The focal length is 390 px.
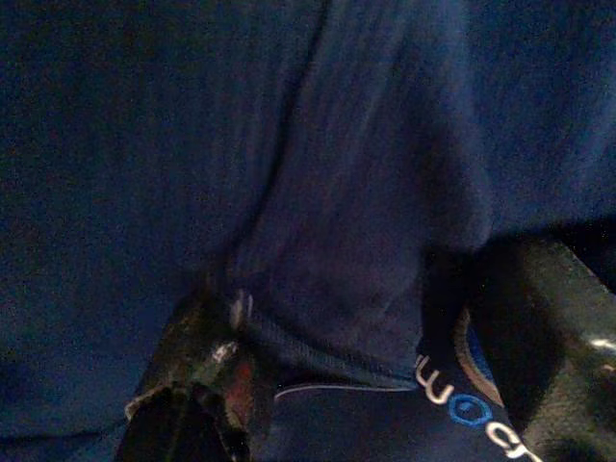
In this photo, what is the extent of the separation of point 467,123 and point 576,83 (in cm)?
1.8

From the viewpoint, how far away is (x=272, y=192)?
0.064 m

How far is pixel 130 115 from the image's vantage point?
0.060 m

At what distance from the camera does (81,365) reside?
0.337ft

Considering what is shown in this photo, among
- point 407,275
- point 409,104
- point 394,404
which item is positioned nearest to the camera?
point 409,104

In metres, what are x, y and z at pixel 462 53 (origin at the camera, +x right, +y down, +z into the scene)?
(0.023, -0.026, 0.058)

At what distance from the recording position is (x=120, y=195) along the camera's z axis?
2.60 inches

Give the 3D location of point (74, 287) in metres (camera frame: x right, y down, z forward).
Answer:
(-0.048, 0.012, 0.078)

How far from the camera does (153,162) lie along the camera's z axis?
63 mm

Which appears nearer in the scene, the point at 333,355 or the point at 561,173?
the point at 561,173

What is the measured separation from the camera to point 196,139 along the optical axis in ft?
0.199

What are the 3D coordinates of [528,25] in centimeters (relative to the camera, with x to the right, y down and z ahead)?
(3.3, -3.0, 5.8)

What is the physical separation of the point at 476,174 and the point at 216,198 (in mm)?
44

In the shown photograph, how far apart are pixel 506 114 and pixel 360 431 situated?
9.6 centimetres

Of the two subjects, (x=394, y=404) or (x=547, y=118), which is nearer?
(x=547, y=118)

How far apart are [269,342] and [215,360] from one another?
0.071 feet

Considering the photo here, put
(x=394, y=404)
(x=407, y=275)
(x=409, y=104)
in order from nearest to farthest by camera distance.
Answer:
(x=409, y=104), (x=407, y=275), (x=394, y=404)

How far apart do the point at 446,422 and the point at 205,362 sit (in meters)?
0.072

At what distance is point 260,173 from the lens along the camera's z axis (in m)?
0.063

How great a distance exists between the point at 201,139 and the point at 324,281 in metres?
0.038

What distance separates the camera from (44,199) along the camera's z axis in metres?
0.066

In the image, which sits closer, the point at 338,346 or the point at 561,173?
the point at 561,173

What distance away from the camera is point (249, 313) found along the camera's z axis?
0.254ft
